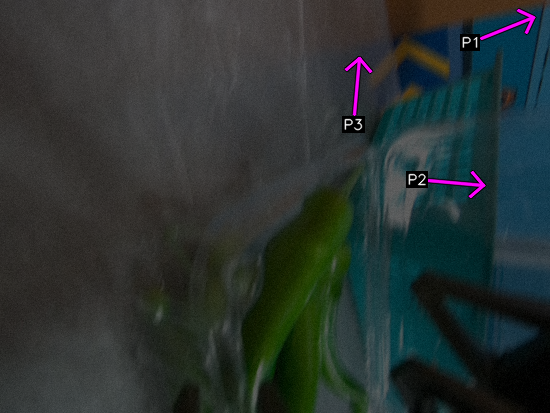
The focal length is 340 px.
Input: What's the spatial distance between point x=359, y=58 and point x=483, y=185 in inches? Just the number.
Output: 6.1
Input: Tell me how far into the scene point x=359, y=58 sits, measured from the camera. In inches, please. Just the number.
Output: 13.2
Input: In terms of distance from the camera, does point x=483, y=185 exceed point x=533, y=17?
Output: No
